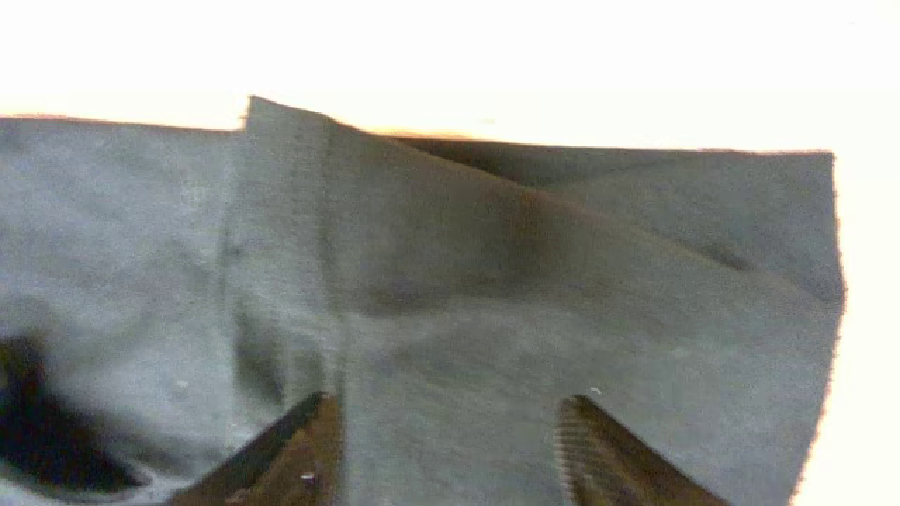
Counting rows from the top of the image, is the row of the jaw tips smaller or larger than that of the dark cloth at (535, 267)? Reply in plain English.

The row number is larger for the jaw tips.

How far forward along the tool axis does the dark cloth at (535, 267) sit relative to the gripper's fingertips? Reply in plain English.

In the pointing direction, the distance still to close between the jaws and the dark cloth at (535, 267) is 5.5 cm.

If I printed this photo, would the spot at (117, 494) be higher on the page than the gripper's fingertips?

No.

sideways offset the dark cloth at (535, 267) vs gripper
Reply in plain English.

The left/right gap between the gripper fingers and the dark cloth at (535, 267) measures 2.7 cm right.

